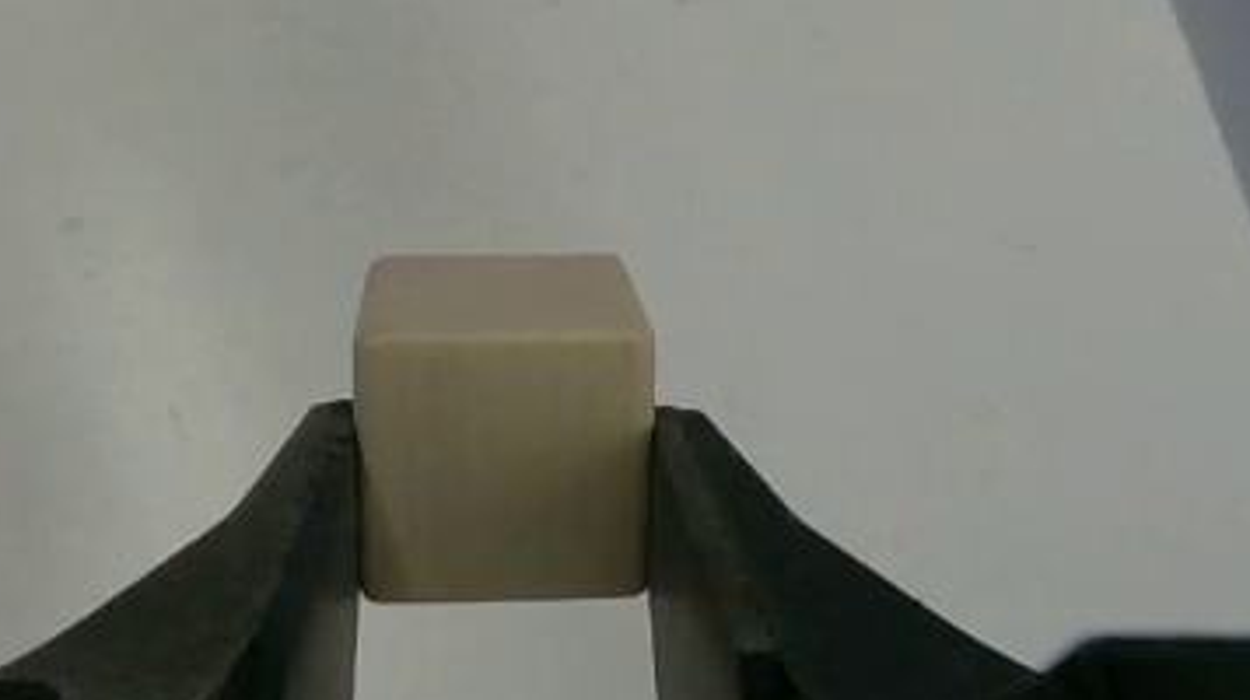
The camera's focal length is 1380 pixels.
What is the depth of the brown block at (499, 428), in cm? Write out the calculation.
Real size: about 2.8 cm
Edge pixels: (358, 428), (649, 428)
Size in the image = 649 - 358 = 291 px
Depth = focal length * real size / size in the image = 1380 * 2.8 / 291 = 13.3 cm
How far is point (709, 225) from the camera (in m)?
0.455
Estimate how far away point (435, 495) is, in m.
0.136
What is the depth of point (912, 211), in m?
0.484
